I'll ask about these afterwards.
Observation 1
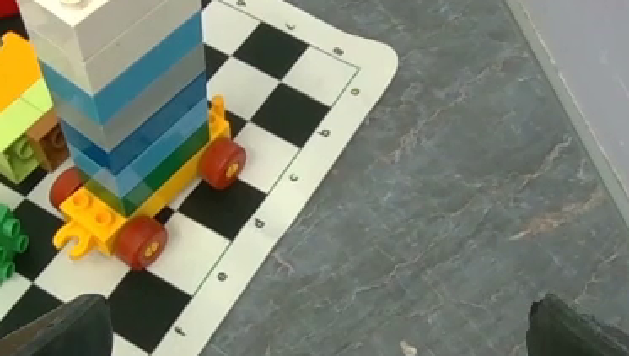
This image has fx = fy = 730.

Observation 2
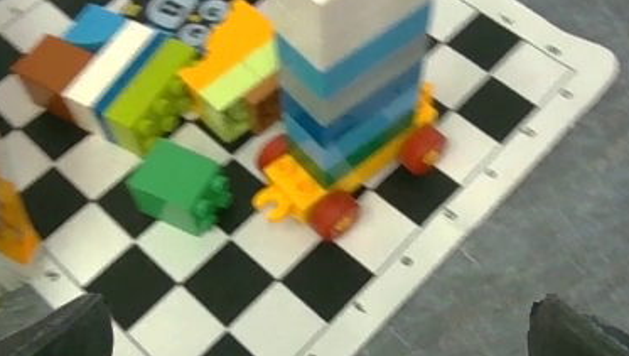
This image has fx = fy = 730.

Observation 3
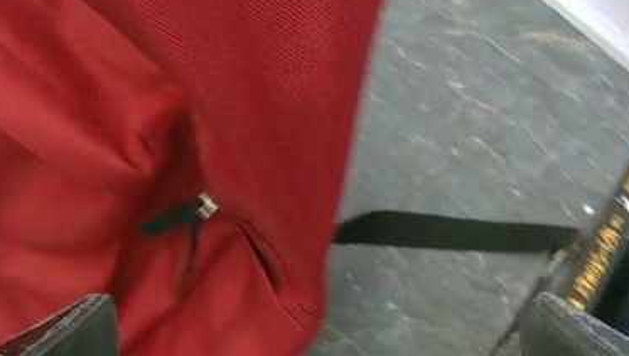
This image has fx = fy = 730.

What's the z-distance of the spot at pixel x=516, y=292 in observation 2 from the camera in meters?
Roughly 0.377 meters
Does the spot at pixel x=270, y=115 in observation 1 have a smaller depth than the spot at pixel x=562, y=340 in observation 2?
No
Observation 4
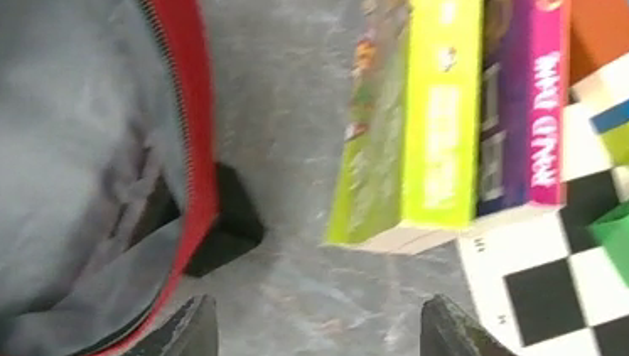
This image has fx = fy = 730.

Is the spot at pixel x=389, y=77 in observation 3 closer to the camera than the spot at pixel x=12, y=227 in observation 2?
No
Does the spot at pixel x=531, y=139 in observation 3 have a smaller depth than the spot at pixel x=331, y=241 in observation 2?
No
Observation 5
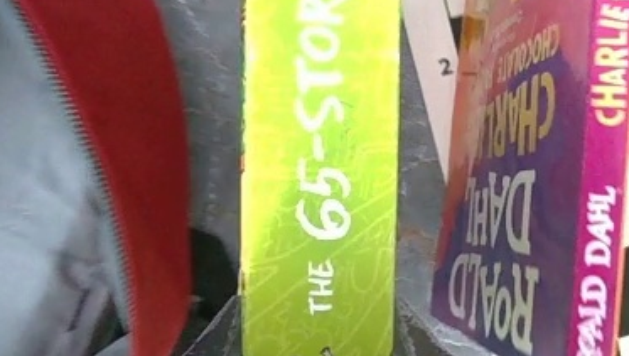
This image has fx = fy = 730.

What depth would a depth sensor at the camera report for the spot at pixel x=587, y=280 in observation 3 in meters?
Roughly 0.350 meters
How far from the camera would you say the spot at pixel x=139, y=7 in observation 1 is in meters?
Roughly 0.280 meters
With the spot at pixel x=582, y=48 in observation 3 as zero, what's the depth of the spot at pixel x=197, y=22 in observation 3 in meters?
Roughly -0.466 meters
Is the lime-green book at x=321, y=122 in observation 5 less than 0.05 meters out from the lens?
No
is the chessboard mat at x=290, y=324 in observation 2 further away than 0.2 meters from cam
Yes
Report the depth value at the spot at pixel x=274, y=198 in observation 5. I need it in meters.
Roughly 0.105 meters
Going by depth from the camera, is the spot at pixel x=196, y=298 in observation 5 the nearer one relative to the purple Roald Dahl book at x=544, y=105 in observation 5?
No
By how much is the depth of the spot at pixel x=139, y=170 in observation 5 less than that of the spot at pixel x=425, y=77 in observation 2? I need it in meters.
0.231 meters
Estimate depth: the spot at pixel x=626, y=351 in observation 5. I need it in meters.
Roughly 0.302 meters
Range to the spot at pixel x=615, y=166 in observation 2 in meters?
Roughly 0.415 meters
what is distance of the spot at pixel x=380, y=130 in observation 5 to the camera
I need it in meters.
Roughly 0.105 meters
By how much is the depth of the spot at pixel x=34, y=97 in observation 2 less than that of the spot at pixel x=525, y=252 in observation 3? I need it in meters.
0.080 meters
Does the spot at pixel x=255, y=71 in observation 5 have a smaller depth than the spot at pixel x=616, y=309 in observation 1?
Yes
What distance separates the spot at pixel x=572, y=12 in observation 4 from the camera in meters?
Roughly 0.352 meters
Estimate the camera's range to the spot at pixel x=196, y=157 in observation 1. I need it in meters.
Roughly 0.394 meters
